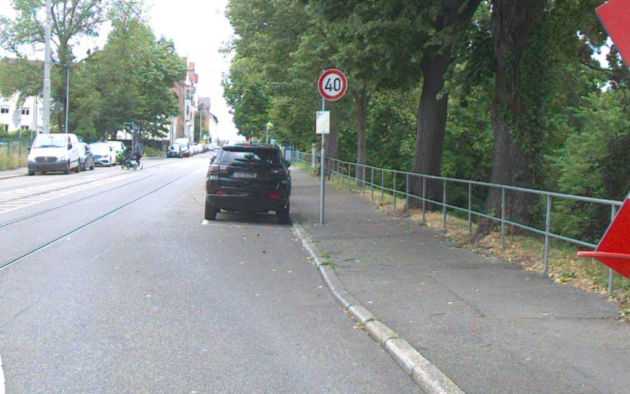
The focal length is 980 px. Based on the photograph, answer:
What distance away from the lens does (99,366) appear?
6720 mm

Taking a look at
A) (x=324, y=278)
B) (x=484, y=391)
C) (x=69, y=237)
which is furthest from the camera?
(x=69, y=237)

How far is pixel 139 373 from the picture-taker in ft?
21.5

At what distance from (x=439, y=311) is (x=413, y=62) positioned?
47.8 feet

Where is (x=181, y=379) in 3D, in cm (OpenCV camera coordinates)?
(-87, 114, 639)

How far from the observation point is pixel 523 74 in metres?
14.4

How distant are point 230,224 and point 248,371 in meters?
13.0

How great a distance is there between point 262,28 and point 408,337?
28.2 m

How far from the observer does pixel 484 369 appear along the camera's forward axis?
6.50 metres

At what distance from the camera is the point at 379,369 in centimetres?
696

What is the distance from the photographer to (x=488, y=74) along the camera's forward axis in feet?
48.8

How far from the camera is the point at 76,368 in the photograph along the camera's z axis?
669 cm

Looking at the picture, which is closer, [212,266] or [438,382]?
[438,382]

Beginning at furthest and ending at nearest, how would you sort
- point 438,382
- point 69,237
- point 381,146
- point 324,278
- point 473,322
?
1. point 381,146
2. point 69,237
3. point 324,278
4. point 473,322
5. point 438,382

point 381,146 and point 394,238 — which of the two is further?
point 381,146

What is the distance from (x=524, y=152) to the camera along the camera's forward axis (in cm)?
1448

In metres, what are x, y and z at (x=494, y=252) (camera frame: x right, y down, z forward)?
(2.48, 0.73, 13.71)

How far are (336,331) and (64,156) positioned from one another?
38721 mm

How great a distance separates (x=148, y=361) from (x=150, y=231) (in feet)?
33.9

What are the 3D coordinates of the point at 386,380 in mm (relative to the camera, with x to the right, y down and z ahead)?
(475, 1170, 6614)

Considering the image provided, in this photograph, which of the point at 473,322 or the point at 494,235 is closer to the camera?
the point at 473,322

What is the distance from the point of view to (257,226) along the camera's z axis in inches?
773

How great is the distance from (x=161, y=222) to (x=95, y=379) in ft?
42.3
